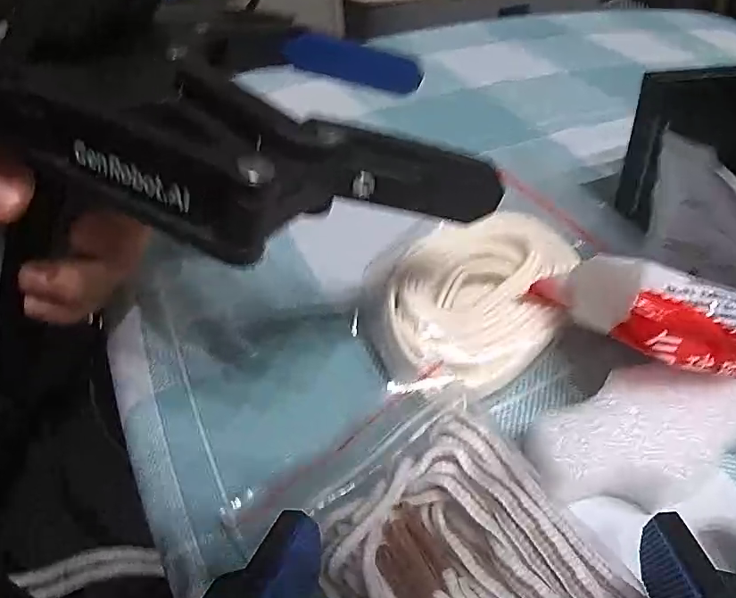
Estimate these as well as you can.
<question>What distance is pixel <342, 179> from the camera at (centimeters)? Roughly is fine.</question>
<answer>12</answer>
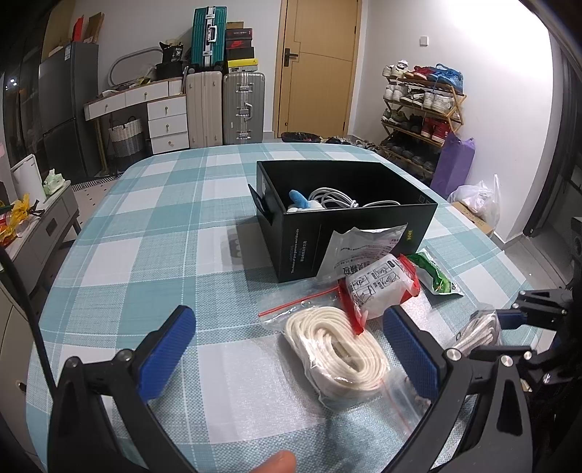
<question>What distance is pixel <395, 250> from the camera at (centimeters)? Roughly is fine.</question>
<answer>23</answer>
